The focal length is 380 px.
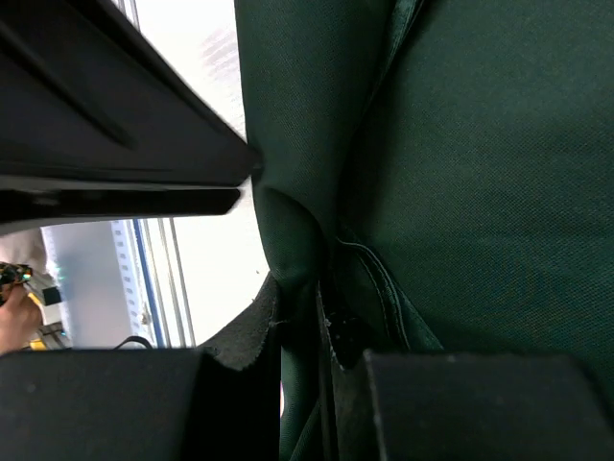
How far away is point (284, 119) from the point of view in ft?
0.382

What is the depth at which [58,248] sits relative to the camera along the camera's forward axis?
570 millimetres

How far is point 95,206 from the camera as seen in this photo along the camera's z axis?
0.124 m

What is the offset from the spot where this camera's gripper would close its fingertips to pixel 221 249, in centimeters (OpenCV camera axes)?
(-4.6, -1.1, 6.4)

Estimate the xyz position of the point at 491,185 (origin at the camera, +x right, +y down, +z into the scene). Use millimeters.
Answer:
(48, -12, 96)

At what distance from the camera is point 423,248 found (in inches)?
4.38

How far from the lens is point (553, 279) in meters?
0.090

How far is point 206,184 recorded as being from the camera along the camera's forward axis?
0.357ft

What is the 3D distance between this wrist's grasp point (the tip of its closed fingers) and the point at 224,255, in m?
0.077

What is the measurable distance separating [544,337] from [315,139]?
3.23 inches

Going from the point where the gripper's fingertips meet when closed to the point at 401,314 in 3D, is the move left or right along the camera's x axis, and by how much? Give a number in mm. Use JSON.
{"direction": "right", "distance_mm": 33}

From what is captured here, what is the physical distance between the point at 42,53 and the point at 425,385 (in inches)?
4.53

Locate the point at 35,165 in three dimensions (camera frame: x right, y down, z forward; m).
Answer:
(-0.065, -0.016, 0.090)

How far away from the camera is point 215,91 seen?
18.8 centimetres

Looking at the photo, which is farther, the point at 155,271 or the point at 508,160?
the point at 155,271

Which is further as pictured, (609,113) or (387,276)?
(387,276)

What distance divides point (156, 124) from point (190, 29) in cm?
12.1

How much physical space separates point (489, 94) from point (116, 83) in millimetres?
98

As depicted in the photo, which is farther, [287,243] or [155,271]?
[155,271]

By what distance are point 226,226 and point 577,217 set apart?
0.159 m

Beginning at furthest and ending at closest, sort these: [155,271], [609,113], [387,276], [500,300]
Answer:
1. [155,271]
2. [387,276]
3. [500,300]
4. [609,113]

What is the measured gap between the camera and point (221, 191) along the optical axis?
0.139 m

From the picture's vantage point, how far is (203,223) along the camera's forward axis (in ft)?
0.729

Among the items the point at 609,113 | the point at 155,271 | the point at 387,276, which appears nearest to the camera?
the point at 609,113

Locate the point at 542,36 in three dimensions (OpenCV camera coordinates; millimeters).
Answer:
(54, -44, 84)

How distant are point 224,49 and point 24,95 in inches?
4.11

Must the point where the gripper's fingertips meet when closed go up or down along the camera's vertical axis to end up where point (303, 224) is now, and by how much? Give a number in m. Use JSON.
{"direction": "up", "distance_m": 0.023}
